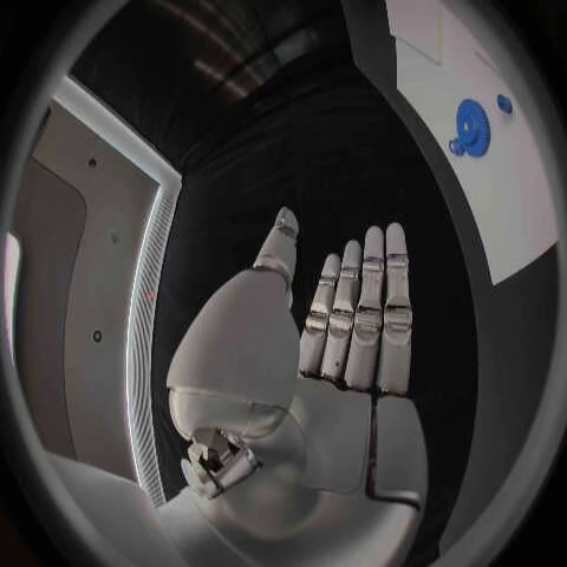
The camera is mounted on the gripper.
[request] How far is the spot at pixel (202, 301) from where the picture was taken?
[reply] 33.4 inches
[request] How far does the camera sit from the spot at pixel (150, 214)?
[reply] 43.7 inches
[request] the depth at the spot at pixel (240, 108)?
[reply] 36.1 inches
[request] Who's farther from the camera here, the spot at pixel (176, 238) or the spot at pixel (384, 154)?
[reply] the spot at pixel (176, 238)
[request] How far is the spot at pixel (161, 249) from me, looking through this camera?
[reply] 47.2 inches
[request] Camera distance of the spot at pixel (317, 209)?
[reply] 25.8 inches
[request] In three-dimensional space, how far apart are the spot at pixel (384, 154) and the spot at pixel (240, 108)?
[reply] 41.9 inches
